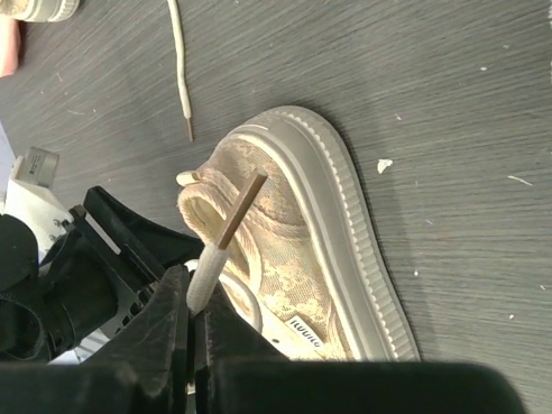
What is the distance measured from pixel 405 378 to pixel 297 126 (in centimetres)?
23.9

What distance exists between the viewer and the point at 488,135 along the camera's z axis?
229 mm

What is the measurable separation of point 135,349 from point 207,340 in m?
0.01

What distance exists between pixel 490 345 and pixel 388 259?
6.6 cm

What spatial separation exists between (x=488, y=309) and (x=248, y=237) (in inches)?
4.96

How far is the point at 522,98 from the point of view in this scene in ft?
0.71

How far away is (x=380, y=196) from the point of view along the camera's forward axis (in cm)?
27.7

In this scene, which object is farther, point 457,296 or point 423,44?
point 457,296

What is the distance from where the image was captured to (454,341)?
0.28 meters

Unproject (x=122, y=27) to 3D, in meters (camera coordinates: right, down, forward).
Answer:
(-0.122, -0.143, 0.377)

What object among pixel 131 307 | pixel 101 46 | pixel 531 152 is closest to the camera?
pixel 531 152

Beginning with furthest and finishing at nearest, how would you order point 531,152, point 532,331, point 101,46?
point 101,46
point 532,331
point 531,152

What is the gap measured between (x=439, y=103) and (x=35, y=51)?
1.437 feet

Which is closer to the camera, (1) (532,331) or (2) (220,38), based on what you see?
(1) (532,331)

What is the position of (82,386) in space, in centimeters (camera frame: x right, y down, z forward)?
(-1.4, 1.3, 3.2)

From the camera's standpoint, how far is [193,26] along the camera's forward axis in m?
0.33

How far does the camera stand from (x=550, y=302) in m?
0.24

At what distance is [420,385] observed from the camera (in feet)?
0.12

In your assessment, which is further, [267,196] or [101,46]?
[101,46]

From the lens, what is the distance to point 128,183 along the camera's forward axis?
1.520ft

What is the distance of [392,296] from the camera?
0.29 metres

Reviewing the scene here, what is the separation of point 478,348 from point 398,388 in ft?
0.86

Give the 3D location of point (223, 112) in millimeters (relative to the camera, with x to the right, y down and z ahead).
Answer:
(-37, -65, 337)
